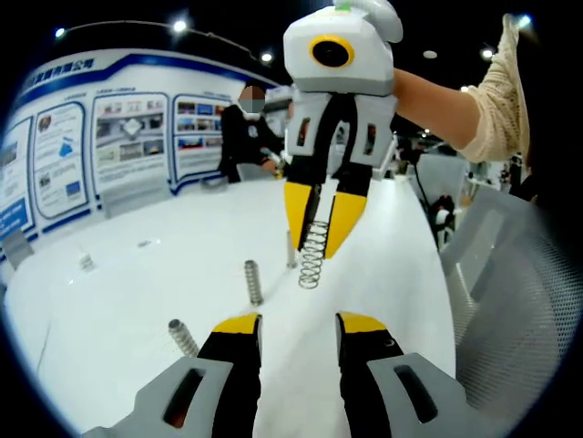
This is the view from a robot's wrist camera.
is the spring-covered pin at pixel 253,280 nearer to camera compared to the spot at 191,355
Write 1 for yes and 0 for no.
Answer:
0
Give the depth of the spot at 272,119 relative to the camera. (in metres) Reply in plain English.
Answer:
The camera is separated from the spot at 272,119 by 2.661 m.
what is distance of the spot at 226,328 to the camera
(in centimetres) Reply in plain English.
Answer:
The depth of the spot at 226,328 is 8.5 cm.
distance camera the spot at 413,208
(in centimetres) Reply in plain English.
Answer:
In this image, the depth of the spot at 413,208 is roughly 59.6 cm.
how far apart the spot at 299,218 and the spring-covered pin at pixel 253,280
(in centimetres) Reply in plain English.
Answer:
The 3D distance between the spot at 299,218 and the spring-covered pin at pixel 253,280 comes to 10.9 cm.
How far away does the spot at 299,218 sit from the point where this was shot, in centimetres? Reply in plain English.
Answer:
From the lens, the spot at 299,218 is about 13.2 cm away.
